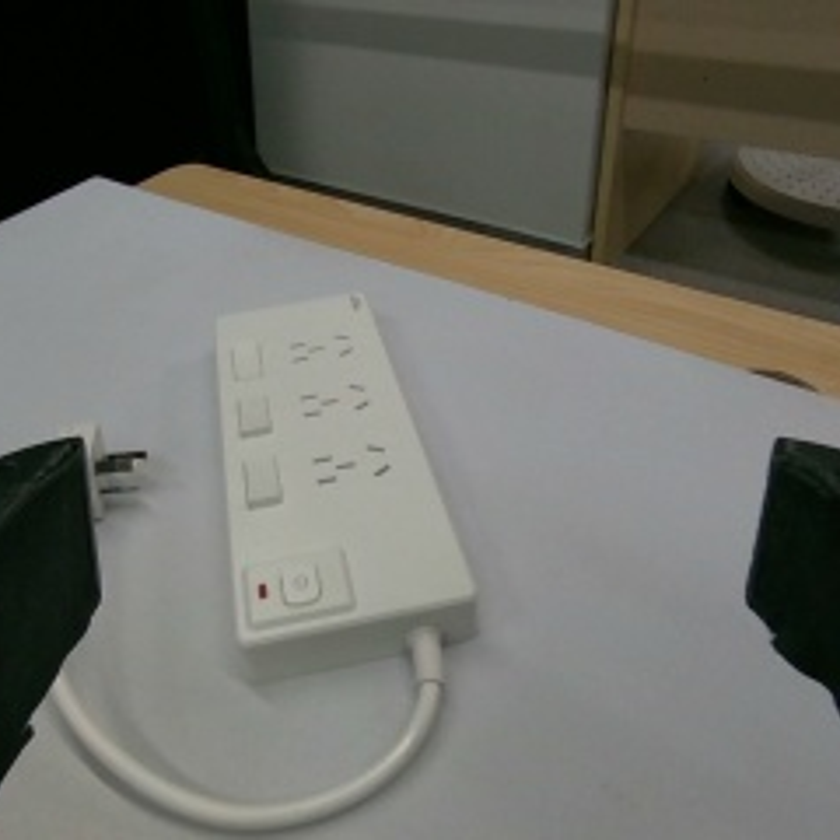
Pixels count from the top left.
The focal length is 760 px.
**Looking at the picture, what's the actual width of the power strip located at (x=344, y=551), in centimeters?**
8 cm

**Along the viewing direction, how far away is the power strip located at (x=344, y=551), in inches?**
11 in

